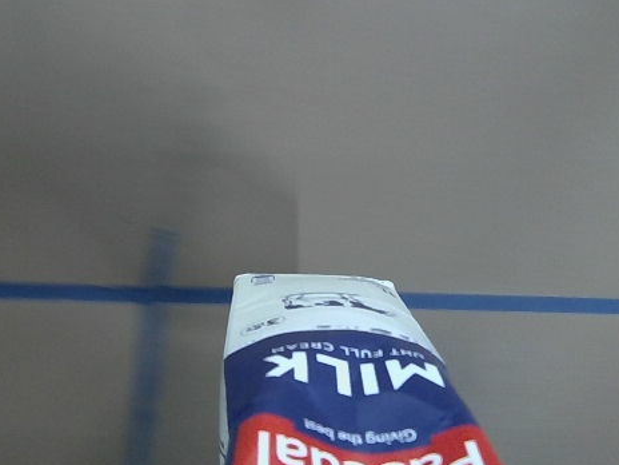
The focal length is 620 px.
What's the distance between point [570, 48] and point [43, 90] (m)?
0.306 meters

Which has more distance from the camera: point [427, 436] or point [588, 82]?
point [588, 82]

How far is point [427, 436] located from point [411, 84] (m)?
0.250 meters

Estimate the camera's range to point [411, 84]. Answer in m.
0.364 meters

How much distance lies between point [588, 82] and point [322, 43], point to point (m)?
0.167 meters

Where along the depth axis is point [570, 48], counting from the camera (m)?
0.377 meters

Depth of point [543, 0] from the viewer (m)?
0.372 meters

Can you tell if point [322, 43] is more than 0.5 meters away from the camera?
no

